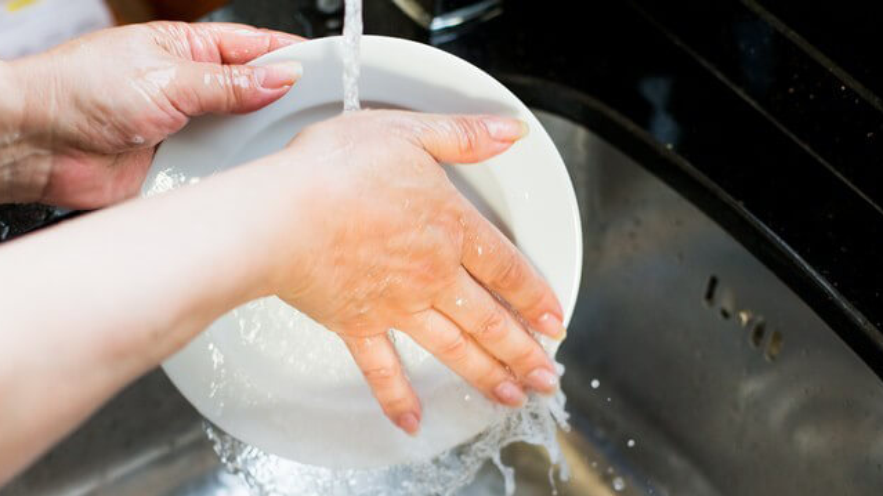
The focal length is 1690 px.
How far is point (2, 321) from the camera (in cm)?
64.4
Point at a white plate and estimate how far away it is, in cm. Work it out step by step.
Pixel: (301, 355)
Opposite edges: (268, 451), (459, 61)
Apparent size = sqrt((459 - 268)**2 + (451 - 61)**2) = 434 px
Physical size ~ 23.0 cm
Depth = focal length * physical size / apparent size = 1690 * 23.0 / 434 = 89.6 cm
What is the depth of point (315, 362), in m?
0.92
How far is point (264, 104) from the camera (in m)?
0.86
